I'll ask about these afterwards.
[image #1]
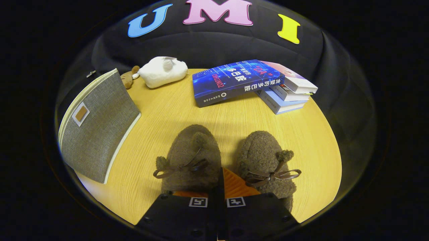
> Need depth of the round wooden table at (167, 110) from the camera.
11.1 in.
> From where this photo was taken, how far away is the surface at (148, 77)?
11.6 in.
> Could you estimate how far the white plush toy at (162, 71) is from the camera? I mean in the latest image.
11.8 in.
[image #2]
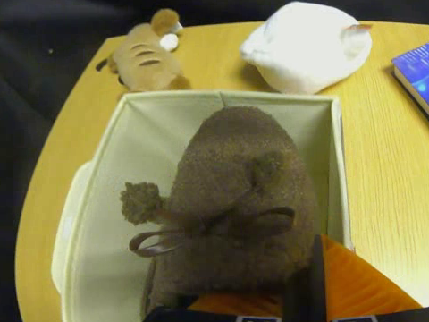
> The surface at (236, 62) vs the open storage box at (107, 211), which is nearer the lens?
The open storage box at (107, 211).
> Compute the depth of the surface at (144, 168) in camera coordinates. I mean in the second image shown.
11.2 in.
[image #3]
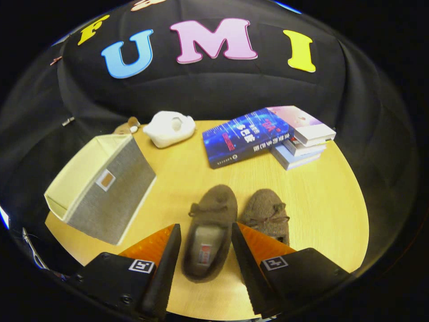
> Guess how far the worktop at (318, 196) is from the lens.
11.9 in.
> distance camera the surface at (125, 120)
31.2 in.
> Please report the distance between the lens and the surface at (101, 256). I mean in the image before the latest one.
8.9 in.
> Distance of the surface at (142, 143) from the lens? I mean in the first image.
8.3 in.
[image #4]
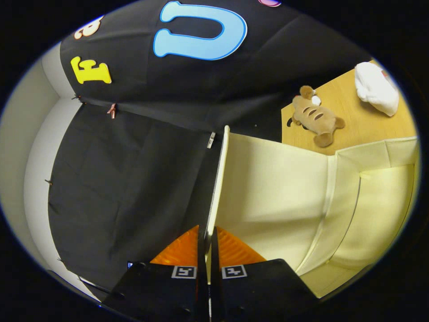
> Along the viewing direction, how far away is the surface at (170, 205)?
29.0 in.
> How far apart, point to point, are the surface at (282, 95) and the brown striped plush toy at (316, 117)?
11.4 in.
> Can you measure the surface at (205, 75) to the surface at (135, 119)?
21.8 in.
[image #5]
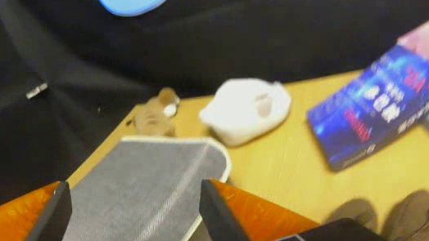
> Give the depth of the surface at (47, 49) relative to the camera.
35.0 in.
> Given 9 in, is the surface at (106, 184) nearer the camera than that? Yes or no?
No.
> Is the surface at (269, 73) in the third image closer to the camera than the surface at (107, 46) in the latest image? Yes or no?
Yes.
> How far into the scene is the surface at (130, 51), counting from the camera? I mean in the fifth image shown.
33.4 in.
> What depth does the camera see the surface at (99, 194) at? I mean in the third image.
8.5 in.
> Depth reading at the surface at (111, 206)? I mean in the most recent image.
13.3 in.
